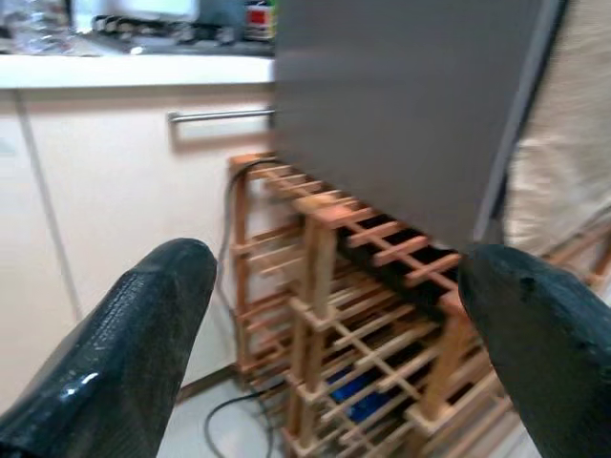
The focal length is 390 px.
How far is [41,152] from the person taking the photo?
1.753 ft

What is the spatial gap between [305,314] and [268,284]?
26.3cm

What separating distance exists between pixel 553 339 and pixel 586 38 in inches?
16.52

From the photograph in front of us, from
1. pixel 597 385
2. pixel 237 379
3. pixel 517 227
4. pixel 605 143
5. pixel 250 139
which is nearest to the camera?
pixel 597 385

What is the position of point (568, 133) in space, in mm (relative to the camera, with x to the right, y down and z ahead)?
(285, -98, 416)

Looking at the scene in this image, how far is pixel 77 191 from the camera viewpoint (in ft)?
1.911

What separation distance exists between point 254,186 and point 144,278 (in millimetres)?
675

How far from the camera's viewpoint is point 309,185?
613 mm

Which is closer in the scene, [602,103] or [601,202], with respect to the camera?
[602,103]

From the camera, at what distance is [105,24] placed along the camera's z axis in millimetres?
734

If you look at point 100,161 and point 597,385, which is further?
point 100,161

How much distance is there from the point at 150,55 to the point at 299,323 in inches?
19.08

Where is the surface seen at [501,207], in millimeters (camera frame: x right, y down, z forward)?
(203, -17, 398)

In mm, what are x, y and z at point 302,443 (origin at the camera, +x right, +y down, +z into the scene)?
(-7, 453, 790)

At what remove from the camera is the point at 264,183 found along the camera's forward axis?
751mm

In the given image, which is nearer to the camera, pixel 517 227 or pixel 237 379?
pixel 517 227

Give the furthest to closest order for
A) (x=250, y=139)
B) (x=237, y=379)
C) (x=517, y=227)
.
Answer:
(x=237, y=379)
(x=250, y=139)
(x=517, y=227)

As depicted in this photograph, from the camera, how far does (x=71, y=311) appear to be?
644 millimetres

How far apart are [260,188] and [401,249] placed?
357 millimetres

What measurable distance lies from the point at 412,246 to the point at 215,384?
0.690 meters

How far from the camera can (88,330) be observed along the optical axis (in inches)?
2.36

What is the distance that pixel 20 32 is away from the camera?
49.1 centimetres

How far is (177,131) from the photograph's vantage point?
63.0cm
